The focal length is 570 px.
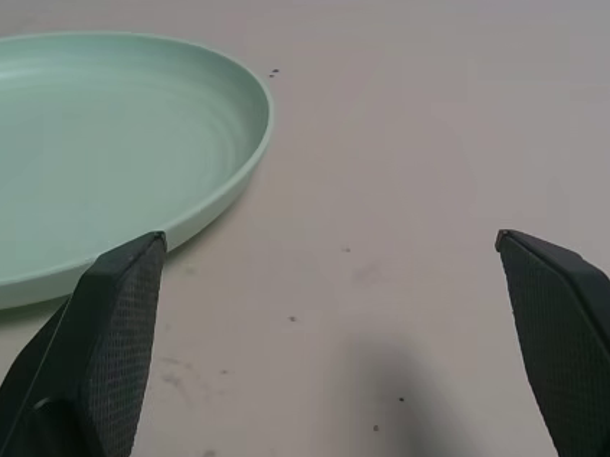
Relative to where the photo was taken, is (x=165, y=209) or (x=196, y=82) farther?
(x=196, y=82)

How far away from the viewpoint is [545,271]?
0.106 meters

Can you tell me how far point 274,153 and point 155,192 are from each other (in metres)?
0.059

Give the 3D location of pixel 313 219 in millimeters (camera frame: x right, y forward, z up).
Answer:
(3, 213, 3)

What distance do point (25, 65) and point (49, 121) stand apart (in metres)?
0.051

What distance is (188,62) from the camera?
0.290m

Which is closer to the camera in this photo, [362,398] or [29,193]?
[362,398]

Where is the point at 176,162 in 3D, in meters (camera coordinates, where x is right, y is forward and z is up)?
(-0.053, 0.233, 0.028)

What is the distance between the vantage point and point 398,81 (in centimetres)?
31.0

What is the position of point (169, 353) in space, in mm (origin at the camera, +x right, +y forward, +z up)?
(-39, 162, -36)

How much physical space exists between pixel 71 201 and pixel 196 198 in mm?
47

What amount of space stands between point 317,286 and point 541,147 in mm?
139

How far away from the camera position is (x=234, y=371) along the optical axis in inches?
6.23

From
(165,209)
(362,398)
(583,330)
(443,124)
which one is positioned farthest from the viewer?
(443,124)

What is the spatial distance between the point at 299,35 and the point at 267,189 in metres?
0.169

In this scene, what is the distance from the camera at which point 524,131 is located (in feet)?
0.893

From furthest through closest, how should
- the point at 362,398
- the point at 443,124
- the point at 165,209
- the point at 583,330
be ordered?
the point at 443,124
the point at 165,209
the point at 362,398
the point at 583,330

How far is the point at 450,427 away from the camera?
0.492 ft

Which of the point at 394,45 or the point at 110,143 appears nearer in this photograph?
the point at 110,143

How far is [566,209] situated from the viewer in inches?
8.91

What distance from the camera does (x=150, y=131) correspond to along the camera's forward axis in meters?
0.253

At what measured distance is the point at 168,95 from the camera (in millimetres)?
278

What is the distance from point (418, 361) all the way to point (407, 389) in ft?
0.035
